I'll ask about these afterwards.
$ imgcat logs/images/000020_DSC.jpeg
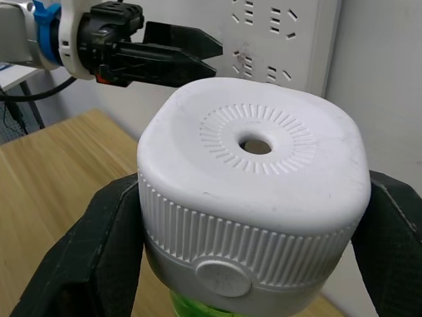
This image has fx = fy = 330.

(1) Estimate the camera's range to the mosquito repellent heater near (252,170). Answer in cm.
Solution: 7.3 centimetres
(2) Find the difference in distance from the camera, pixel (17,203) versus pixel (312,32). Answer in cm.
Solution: 32.2 centimetres
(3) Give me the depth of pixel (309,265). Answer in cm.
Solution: 7.1 centimetres
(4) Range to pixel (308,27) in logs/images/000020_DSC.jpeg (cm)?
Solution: 18.7 centimetres
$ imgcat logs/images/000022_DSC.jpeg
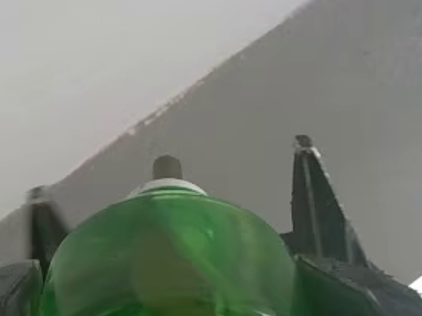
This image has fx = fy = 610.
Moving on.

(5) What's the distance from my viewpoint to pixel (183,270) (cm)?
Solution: 8.4 centimetres
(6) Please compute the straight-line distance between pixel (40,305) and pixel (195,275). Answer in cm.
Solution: 2.6 centimetres
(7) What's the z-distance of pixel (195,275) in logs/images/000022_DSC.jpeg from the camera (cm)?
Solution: 8.3 centimetres
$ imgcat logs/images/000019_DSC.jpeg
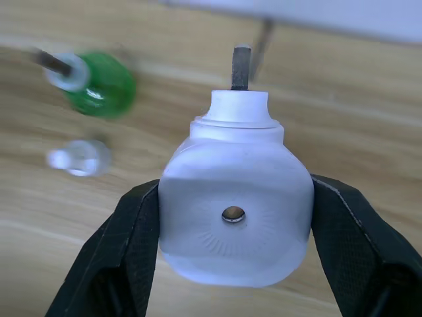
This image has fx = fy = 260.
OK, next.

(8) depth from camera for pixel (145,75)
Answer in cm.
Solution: 19.9 centimetres
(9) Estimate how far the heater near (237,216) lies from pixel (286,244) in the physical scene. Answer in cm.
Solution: 2.0 centimetres
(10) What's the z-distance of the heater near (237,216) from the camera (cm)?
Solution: 9.1 centimetres
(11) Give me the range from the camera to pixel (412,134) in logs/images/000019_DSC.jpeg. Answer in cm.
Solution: 17.8 centimetres
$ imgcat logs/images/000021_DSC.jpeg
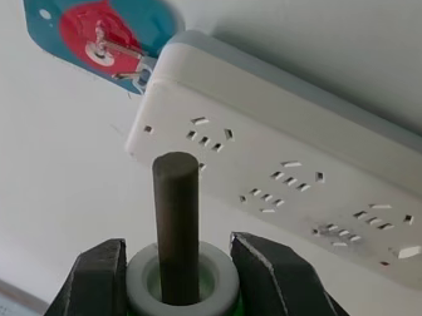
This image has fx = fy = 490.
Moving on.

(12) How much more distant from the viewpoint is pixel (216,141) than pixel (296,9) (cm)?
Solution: 2.7 centimetres
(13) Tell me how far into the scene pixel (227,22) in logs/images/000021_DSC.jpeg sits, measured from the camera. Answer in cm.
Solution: 18.5 centimetres
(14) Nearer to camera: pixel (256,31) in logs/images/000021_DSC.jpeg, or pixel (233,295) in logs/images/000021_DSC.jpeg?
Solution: pixel (233,295) in logs/images/000021_DSC.jpeg
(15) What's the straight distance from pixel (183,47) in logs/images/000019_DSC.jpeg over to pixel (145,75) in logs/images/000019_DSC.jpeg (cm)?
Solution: 3.6 centimetres
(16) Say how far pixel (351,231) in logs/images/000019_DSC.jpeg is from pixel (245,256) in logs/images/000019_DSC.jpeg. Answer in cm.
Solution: 3.9 centimetres
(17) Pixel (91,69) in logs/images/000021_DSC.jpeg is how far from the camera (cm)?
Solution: 22.8 centimetres
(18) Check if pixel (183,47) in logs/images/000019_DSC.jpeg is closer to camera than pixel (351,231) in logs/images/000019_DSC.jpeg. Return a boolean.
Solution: false
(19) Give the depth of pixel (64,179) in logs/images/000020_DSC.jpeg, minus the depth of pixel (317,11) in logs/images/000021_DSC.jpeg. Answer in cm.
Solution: 37.0 centimetres
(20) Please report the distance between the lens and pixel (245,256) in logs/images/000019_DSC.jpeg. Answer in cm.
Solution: 9.2 centimetres
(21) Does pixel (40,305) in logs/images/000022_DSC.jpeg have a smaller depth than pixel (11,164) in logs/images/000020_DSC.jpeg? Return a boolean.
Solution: true
